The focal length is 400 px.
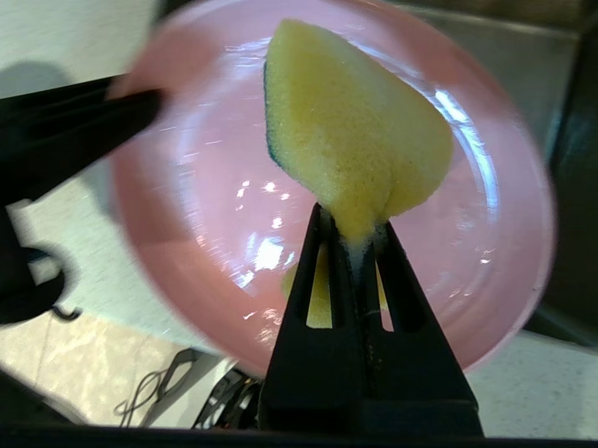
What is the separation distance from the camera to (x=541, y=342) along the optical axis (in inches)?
14.19

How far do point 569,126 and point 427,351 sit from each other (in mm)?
543

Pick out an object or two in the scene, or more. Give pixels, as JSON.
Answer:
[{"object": "yellow sponge", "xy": [354, 143]}]

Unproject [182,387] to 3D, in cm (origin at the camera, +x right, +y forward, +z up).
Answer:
(-31.1, 108.6, -43.6)

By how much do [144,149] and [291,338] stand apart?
0.507 ft

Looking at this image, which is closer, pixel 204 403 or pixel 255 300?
pixel 255 300

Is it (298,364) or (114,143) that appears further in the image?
(114,143)

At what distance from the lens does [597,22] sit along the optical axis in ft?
1.534

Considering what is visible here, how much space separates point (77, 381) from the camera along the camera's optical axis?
142.5 cm

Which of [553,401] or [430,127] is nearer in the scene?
[430,127]

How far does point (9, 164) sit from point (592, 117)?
0.543 m

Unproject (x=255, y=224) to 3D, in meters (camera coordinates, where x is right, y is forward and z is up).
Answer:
(-0.022, 0.205, 0.000)

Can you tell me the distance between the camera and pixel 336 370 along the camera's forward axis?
74 mm

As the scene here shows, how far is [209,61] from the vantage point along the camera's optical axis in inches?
6.86

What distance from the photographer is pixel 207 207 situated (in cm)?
20.9

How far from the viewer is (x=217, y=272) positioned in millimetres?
214

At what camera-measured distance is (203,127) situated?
202 mm

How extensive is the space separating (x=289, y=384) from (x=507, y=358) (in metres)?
0.362
